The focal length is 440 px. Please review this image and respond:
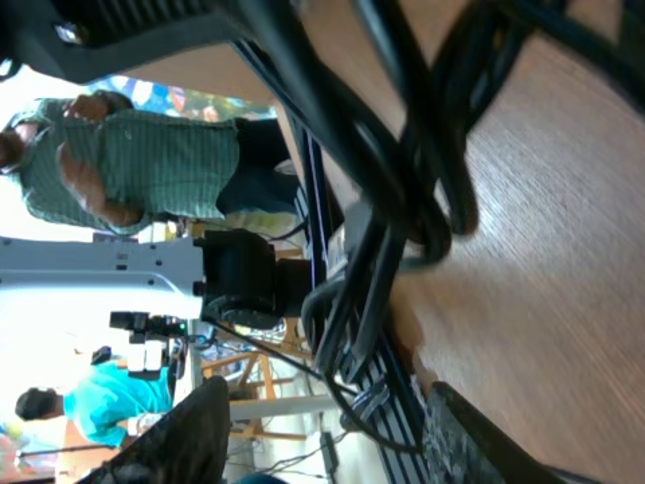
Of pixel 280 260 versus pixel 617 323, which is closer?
pixel 617 323

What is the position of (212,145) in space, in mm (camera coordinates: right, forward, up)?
(-349, 1396, 307)

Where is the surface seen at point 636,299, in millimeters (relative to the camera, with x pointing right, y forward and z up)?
(153, 209, -28)

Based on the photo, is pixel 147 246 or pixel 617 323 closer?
pixel 617 323

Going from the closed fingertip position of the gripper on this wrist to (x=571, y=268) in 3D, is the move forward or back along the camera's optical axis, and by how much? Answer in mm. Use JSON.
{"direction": "forward", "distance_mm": 147}

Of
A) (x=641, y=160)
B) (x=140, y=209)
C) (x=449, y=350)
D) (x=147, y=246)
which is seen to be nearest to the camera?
(x=641, y=160)

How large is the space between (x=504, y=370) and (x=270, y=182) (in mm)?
1235

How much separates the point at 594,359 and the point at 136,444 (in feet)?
0.780

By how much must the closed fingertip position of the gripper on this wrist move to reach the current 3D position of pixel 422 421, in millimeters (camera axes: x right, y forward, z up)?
(79, 256, -111)

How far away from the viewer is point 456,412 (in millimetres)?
75

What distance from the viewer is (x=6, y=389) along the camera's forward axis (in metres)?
2.887

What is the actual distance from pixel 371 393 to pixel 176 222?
1.289 m

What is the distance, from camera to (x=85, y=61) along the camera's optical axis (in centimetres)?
13.4

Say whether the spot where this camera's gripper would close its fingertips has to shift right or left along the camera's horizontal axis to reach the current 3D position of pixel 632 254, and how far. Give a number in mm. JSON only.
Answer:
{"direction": "right", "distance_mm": 152}

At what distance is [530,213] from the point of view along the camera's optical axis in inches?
10.64

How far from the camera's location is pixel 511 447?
6.3cm

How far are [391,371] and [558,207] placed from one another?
202 mm

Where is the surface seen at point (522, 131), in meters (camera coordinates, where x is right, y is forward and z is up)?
(0.130, 0.281, 0.073)

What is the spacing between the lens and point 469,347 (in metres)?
0.313

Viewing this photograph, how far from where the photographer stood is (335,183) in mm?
552

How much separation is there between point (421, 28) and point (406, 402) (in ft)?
1.084

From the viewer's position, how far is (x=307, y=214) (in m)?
0.575

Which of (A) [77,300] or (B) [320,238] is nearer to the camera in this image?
(A) [77,300]

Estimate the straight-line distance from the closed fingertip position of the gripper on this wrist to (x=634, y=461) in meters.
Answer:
0.198

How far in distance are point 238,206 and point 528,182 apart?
1289 mm

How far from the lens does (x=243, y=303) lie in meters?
0.391

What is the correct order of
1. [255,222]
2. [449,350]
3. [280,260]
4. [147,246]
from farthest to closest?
[255,222], [280,260], [147,246], [449,350]
